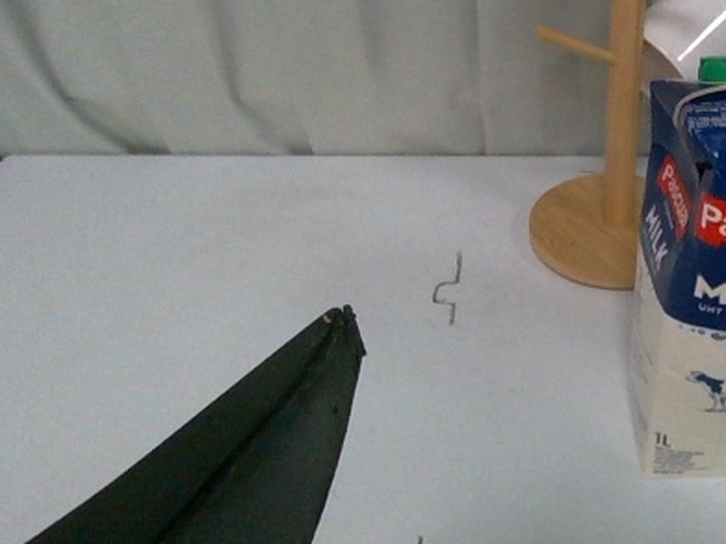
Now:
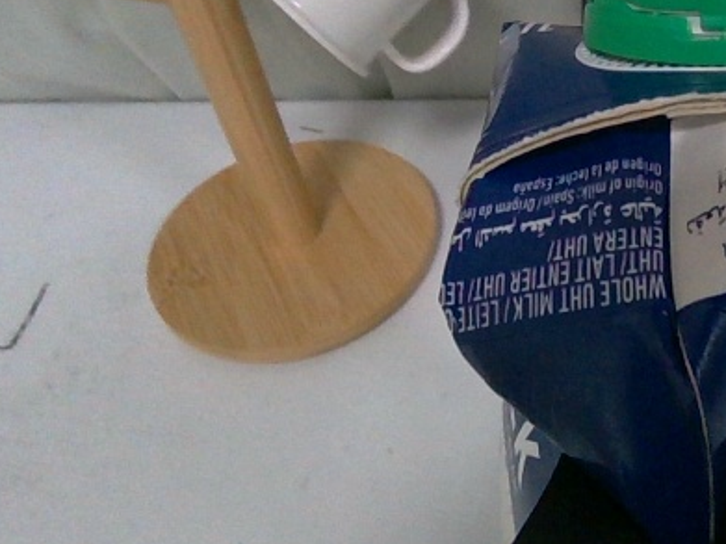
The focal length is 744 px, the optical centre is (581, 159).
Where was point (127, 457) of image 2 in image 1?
[566, 334]
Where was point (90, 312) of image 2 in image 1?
[498, 266]
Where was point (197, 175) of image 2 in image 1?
[524, 195]
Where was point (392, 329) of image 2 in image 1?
hidden
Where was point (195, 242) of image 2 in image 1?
[557, 225]
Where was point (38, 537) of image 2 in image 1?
[536, 368]
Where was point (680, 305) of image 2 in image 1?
moved
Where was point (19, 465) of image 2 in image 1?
[503, 337]
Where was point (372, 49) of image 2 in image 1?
hidden
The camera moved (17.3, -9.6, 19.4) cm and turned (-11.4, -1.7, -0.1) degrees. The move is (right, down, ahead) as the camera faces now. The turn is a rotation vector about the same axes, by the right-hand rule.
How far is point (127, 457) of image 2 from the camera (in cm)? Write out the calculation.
In image 1: (566, 334)
Lens distortion: small
Corrected for the turn = (566, 334) rotated by (11.4, 1.7, 0.1) degrees = (588, 183)
Disparity in x = 588 - 127 = 461 px
Pixels from centre = 588 - 581 = 7 px
Depth = (focal length × move right - pixels from centre × move ahead) / disparity = (744 × 17.3 - 7 × 19.4) / 461 = (12871.2 - 135.8) / 461 = 12735.4 / 461 = 27.6 cm
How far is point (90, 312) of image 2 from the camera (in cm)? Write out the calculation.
In image 1: (498, 266)
Lens distortion: too large to triangulate
Depth by eye ≈ 32.1 cm
